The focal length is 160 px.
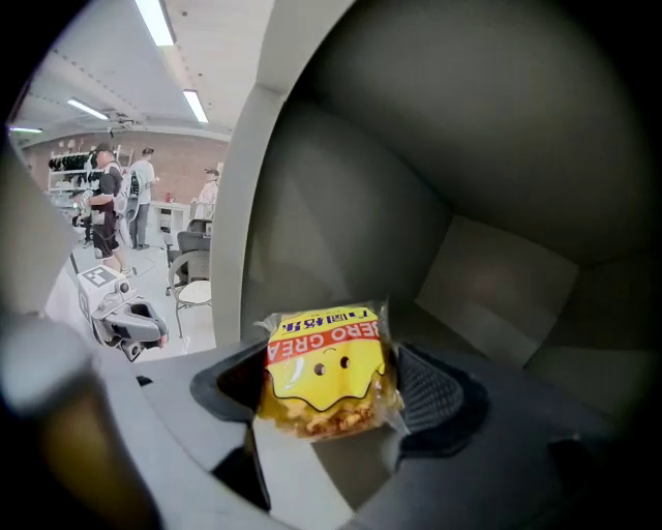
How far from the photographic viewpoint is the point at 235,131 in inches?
2.87

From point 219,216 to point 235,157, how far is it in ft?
0.135

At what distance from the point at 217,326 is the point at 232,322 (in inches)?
0.77

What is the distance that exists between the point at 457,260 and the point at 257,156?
34.0cm

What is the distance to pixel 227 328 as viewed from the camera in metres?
0.128

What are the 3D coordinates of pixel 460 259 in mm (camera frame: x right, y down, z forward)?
(242, -11, 251)

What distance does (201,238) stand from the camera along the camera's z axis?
118.7cm

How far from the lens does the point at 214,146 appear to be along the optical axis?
2.698 m

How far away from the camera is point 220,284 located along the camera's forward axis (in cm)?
11.1

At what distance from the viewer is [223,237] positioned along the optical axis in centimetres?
9.8

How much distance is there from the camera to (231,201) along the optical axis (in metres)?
0.090

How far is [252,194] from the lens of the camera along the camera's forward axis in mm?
91

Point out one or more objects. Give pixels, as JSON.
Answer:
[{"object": "yellow snack packet", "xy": [323, 372]}]

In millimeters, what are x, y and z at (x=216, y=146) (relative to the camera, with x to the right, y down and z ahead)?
(-2861, -2889, 2720)

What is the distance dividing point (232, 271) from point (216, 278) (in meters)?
0.017
